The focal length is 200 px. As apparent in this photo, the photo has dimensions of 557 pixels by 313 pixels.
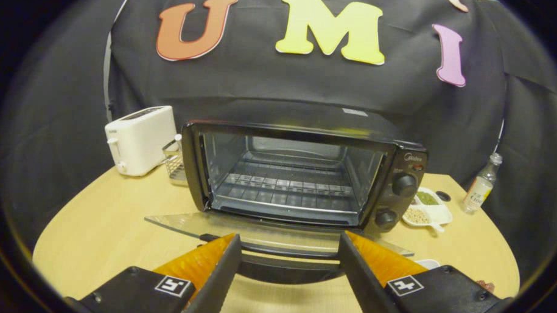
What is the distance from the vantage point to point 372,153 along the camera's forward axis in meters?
0.267

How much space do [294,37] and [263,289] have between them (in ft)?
2.357

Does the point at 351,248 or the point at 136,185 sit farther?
the point at 136,185

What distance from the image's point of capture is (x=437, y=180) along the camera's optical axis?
481mm

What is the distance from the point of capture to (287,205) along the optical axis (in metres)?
0.323

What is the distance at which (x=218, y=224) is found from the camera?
32.1 cm

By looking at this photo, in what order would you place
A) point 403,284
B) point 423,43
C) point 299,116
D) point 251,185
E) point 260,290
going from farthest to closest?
point 423,43 → point 251,185 → point 299,116 → point 260,290 → point 403,284

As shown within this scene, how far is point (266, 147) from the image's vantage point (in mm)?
484

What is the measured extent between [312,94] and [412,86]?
1.185 ft

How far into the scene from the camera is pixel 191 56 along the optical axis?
1.766 feet

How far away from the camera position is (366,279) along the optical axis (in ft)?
0.250

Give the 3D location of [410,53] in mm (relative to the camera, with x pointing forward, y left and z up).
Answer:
(469, -451, 425)

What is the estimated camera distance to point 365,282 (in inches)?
2.96

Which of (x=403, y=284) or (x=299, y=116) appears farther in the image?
(x=299, y=116)

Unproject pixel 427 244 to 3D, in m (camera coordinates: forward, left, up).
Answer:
(0.258, -0.286, -0.197)

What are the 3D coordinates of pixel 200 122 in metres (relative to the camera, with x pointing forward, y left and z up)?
(0.248, 0.106, 0.053)

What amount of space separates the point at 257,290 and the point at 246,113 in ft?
1.001

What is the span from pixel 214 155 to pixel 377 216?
281 mm

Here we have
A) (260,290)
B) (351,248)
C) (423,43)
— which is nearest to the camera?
(351,248)

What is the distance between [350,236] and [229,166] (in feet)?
0.960

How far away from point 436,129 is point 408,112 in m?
0.162

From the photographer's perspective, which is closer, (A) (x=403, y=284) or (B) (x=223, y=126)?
(A) (x=403, y=284)

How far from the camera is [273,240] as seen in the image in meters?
0.293
